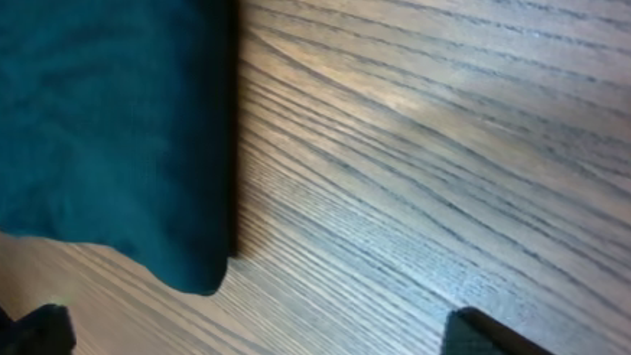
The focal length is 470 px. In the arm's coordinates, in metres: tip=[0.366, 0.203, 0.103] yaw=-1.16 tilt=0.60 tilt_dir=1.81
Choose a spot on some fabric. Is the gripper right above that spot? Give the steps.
Fabric: at (98, 33)
Going straight down, the gripper lands at: (419, 171)
Offset right in the image ≈ -0.152 m
Offset up in the image ≈ 0.048 m
Image right, in the arm's axes = (cos(yaw), sin(yaw)) = (cos(-1.16), sin(-1.16)) = (0.399, -0.917)
Image up, in the arm's axes = (-sin(yaw), cos(yaw)) = (0.917, 0.399)
Move = offset right * image right + offset up * image up = -0.152 * (0.399, -0.917) + 0.048 * (0.917, 0.399) = (-0.017, 0.159) m
New position = tip + move = (0.366, 0.203) + (-0.017, 0.159) = (0.349, 0.362) m
Distance to move = sqrt((-0.017)^2 + 0.159^2) = 0.160 m
Lined up (within 0.02 m)? 0.160 >= 0.02, so no
